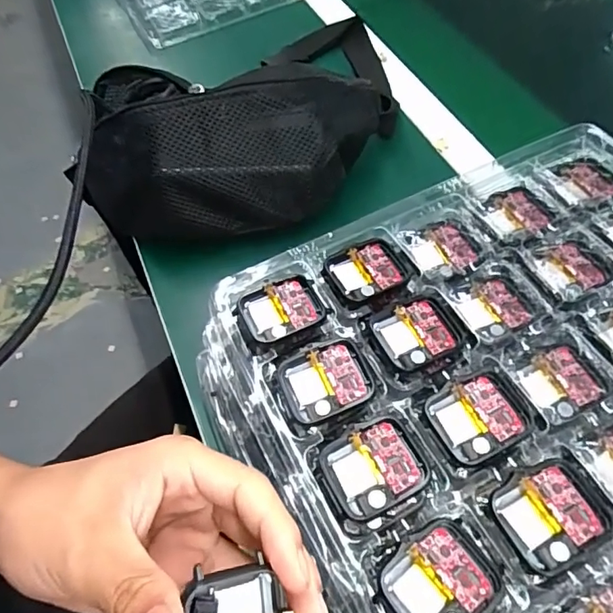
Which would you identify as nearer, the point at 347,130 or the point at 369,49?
the point at 347,130

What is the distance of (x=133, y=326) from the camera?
1.231 meters

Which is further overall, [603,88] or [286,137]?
[603,88]

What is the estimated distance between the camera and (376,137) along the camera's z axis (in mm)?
493

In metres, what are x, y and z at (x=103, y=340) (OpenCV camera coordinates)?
(-0.490, 0.081, 1.213)

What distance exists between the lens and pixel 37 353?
1.178 metres

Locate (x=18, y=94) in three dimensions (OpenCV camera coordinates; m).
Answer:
(-0.947, -0.697, 1.642)

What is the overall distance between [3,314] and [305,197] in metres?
1.095

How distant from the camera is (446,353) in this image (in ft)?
0.880

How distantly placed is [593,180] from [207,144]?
0.894ft

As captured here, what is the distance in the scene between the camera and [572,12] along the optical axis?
2.826 feet

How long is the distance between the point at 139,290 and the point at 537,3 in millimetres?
1012

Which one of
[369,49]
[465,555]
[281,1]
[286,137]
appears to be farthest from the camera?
[281,1]

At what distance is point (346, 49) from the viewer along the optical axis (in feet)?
1.905

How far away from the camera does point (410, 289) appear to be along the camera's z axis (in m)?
0.293

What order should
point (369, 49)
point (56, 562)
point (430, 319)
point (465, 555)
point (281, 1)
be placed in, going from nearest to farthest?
point (56, 562) → point (465, 555) → point (430, 319) → point (369, 49) → point (281, 1)

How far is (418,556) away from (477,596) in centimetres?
2.6

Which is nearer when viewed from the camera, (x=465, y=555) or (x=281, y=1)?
(x=465, y=555)

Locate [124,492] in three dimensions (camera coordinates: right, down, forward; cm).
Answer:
(-7.5, 7.6, 20.7)

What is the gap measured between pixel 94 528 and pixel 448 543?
0.143 metres

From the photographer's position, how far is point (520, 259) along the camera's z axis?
30.9cm

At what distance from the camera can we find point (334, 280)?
0.297 metres

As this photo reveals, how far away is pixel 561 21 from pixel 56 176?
124.0 cm
